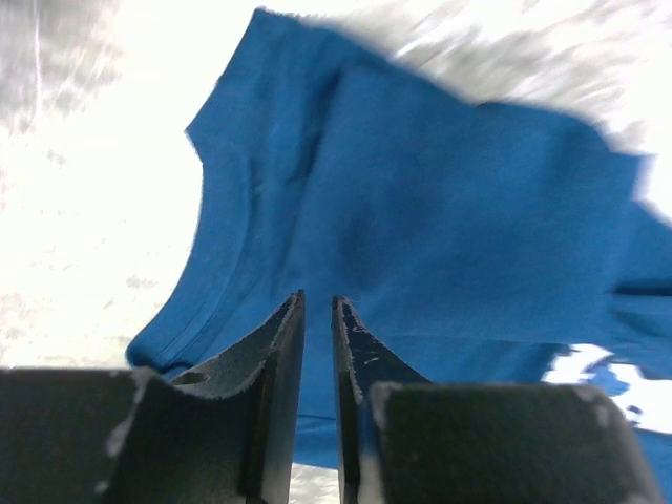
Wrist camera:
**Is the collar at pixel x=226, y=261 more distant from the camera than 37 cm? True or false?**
False

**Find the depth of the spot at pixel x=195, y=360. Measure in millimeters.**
Approx. 243 mm

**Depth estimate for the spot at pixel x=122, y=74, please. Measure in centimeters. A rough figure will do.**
Approx. 18 cm

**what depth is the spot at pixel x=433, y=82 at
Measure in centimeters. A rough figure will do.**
Approx. 18 cm

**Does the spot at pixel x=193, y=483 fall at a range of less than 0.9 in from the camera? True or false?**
False

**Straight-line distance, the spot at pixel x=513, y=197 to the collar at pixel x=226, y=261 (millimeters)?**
Approx. 145 mm

